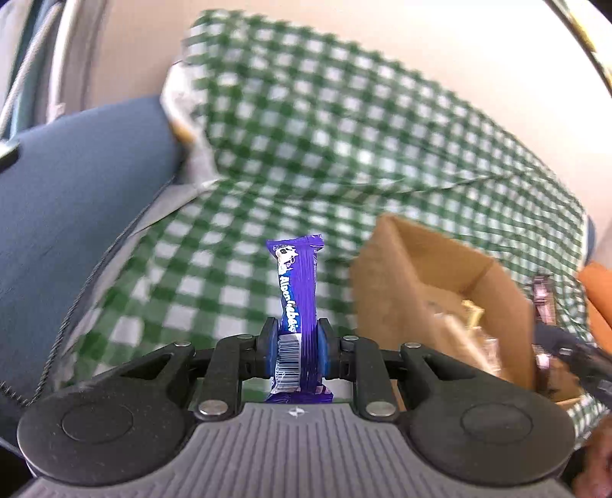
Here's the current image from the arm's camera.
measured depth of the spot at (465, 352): 11.3 in
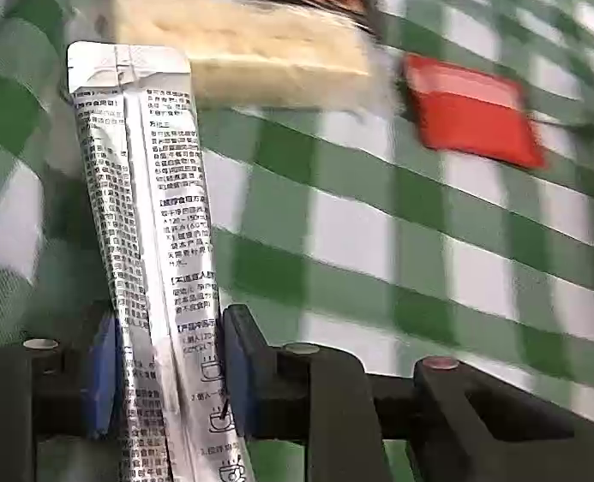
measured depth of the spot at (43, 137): 7.1 in
